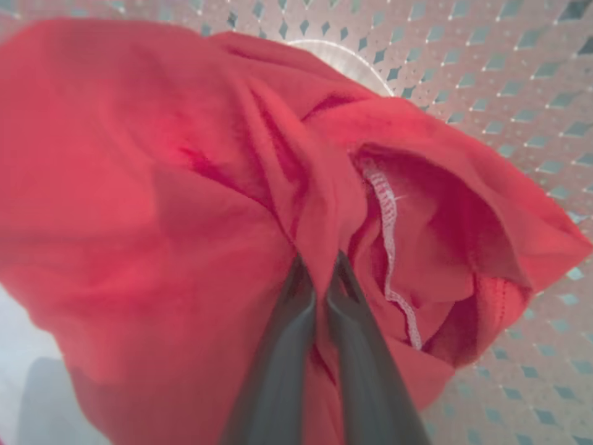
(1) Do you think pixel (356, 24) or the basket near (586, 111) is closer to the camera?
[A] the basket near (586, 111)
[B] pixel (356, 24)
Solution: [A]
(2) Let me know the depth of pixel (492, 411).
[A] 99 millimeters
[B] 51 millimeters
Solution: [A]
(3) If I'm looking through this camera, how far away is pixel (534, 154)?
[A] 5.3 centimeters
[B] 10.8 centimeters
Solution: [B]
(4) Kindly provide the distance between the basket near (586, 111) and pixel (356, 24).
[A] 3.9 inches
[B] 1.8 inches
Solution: [A]
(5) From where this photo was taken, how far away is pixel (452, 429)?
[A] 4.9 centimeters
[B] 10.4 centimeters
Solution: [B]
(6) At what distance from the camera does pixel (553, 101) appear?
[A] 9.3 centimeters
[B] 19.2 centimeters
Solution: [A]
